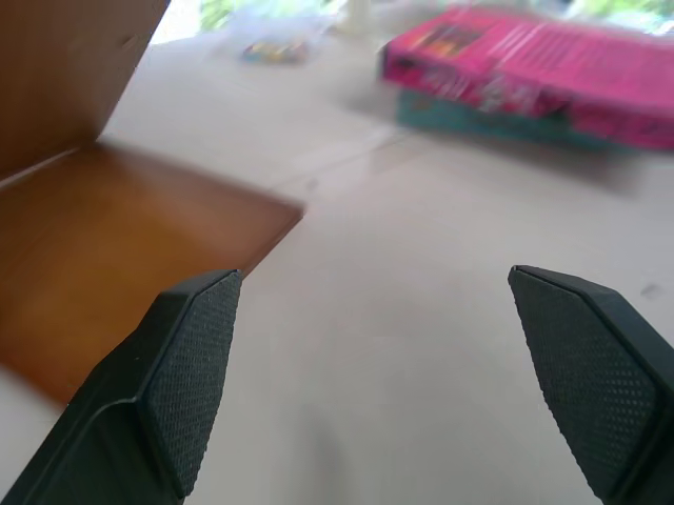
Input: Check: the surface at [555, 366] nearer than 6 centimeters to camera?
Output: Nope
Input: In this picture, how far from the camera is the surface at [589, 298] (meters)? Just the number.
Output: 0.072
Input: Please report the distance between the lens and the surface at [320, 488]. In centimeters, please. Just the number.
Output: 13.5
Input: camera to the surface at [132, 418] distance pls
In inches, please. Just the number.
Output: 2.3
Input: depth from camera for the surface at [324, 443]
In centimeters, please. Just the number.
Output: 14.7
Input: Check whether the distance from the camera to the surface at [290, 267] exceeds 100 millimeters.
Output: Yep
